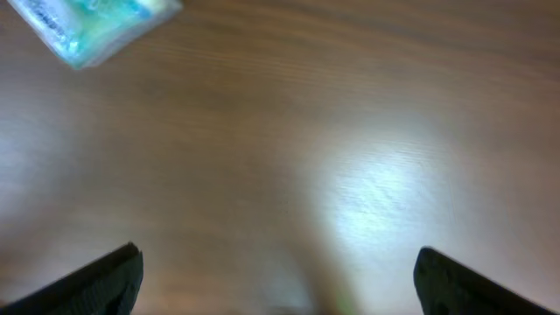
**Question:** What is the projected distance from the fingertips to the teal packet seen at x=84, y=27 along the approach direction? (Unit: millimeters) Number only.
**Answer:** 100

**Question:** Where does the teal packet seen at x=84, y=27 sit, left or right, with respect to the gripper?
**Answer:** left

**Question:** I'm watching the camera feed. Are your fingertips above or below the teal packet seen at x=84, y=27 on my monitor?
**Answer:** below

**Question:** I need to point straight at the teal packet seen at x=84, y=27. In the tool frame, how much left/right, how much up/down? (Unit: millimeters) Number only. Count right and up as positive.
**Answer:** -108, 72

